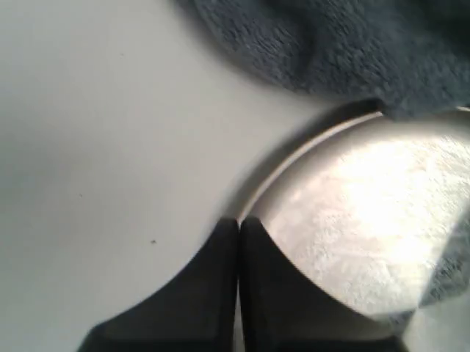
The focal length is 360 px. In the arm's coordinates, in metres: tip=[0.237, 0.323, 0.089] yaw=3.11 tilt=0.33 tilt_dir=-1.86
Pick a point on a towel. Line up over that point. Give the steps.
Towel: at (399, 53)
Going straight down, the gripper lands at: (220, 210)
Gap right in the picture ≈ 0.073 m
Gap up in the picture ≈ 0.081 m
Picture right, in the arm's axes = (cos(yaw), sin(yaw)) = (cos(3.11), sin(3.11)) = (-1.000, 0.032)
Picture up, in the arm's axes = (-sin(yaw), cos(yaw)) = (-0.032, -1.000)
Move = gap right × picture right + gap up × picture up = 0.073 × (-1.000, 0.032) + 0.081 × (-0.032, -1.000) = (-0.076, -0.079) m
New position = tip + move = (0.237, 0.323) + (-0.076, -0.079) = (0.161, 0.244) m
Length of the move = √((-0.076)² + (-0.079)²) = 0.110 m
Already lined up (within 0.02 m)? 0.110 ≥ 0.02, so no
